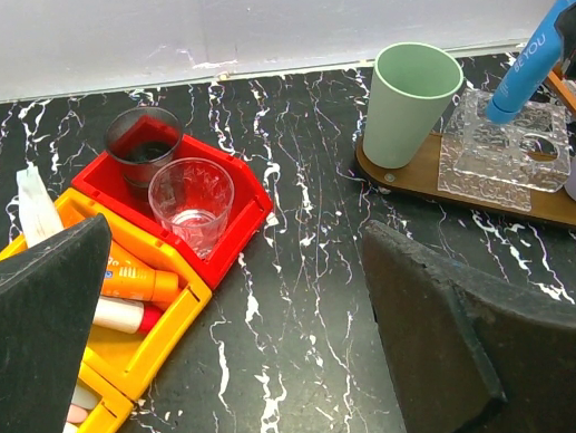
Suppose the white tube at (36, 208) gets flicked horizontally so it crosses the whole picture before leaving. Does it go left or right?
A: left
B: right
B: right
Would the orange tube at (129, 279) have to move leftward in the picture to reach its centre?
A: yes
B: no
B: no
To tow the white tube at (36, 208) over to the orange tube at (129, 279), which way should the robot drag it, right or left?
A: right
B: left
A: right
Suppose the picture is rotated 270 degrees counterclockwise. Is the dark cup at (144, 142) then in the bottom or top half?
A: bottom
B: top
B: top
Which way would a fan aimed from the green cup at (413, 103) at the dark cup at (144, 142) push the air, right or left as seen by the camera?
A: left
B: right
A: left
